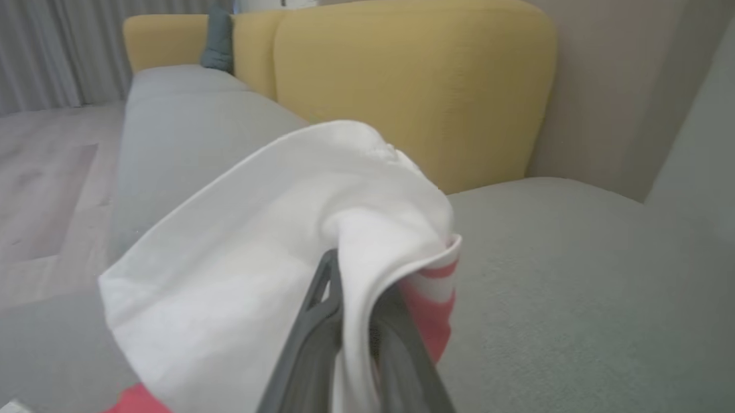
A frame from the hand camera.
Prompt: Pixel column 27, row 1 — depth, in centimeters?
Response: 237.3 centimeters

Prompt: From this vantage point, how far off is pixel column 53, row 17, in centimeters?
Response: 249.7 centimeters

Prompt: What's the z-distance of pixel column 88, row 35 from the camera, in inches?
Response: 105.8 inches

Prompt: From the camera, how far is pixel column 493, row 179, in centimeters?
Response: 76.0 centimeters

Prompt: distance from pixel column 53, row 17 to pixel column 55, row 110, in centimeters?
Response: 73.5 centimeters

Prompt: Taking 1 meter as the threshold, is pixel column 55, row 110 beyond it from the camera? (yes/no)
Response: Yes

